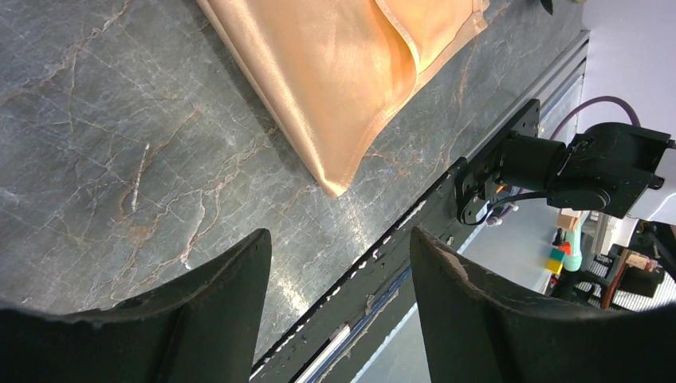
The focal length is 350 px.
Distance from the claw tips to the napkin at (342, 72) is estimated at 119 mm.
